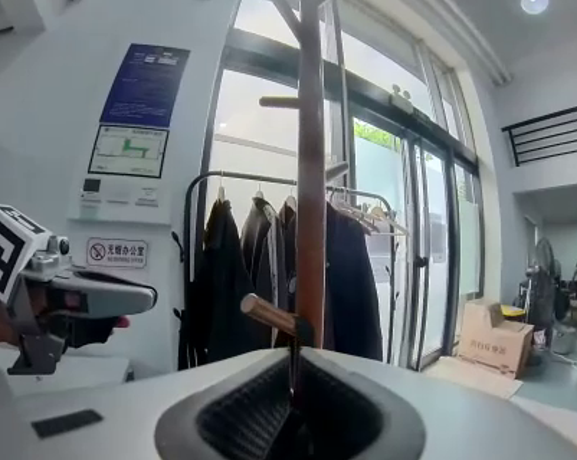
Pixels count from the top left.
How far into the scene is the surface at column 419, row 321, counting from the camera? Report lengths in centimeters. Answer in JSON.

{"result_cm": 172}

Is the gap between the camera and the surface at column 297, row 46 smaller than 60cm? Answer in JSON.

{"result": false}

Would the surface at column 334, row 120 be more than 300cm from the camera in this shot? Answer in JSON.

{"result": false}

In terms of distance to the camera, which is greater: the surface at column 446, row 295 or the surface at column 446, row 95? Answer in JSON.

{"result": "surface at column 446, row 95"}

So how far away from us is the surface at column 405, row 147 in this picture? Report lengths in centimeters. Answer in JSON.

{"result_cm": 186}

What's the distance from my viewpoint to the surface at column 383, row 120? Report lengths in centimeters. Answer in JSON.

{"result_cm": 179}

